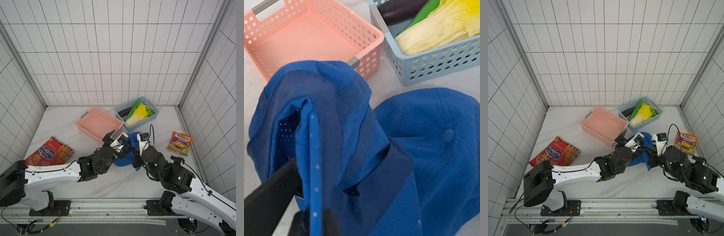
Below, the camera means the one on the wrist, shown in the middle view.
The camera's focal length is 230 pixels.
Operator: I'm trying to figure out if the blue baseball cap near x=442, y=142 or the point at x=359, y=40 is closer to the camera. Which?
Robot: blue baseball cap near x=442, y=142
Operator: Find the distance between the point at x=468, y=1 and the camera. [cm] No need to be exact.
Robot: 39
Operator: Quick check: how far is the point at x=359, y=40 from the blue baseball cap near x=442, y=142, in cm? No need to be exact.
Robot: 26
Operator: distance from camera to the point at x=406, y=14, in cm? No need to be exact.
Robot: 49
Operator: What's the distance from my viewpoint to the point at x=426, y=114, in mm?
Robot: 324
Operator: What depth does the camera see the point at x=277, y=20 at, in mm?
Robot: 523
